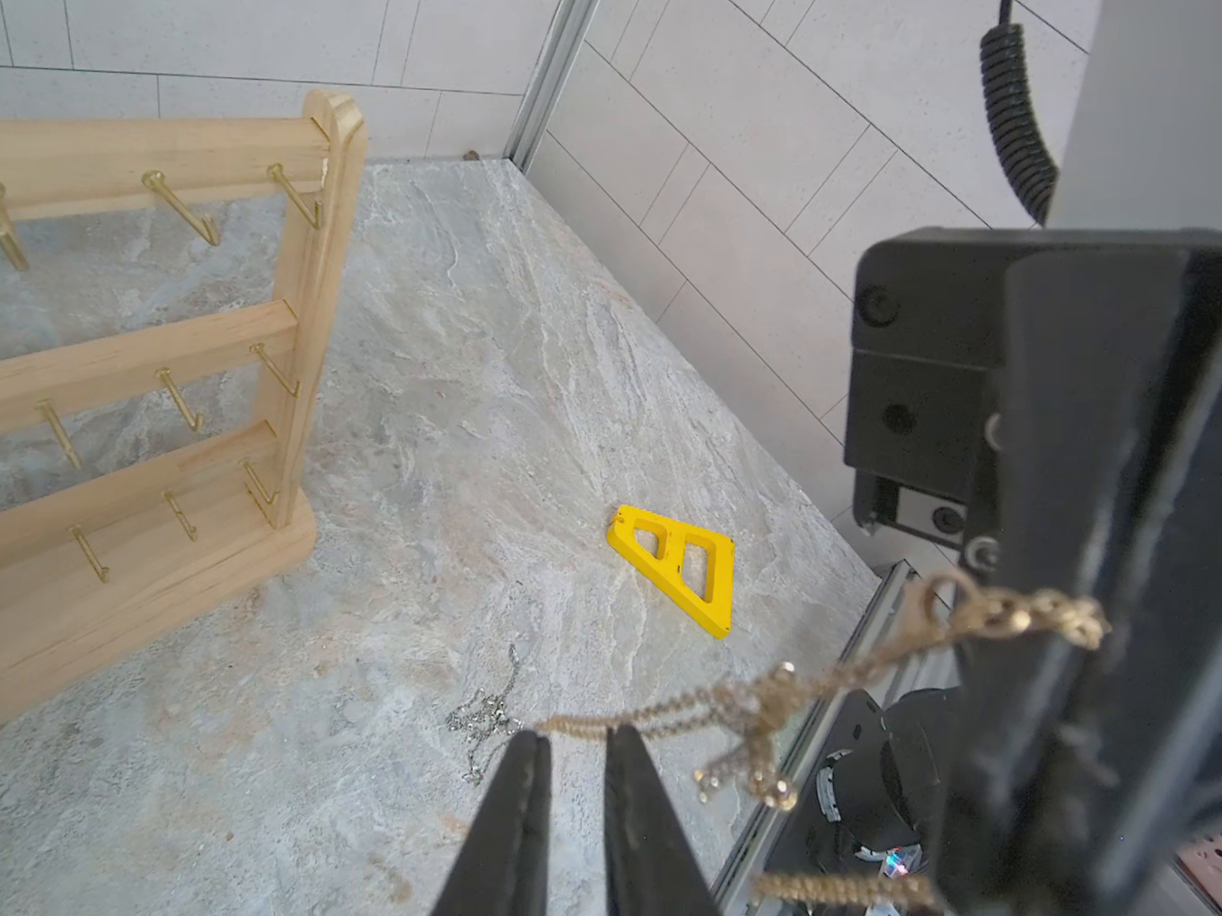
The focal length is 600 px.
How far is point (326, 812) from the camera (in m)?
0.327
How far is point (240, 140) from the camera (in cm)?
20.4
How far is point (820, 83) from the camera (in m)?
0.616
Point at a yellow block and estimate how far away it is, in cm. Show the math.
Pixel: (661, 566)
Edges: (629, 505), (732, 597)
Apparent span = sqrt((732 - 629)**2 + (597 - 505)**2) = 138 px
True span ~ 11.6 cm
Distance from the camera = focal length * true span / apparent span = 600 * 11.6 / 138 = 50.4 cm
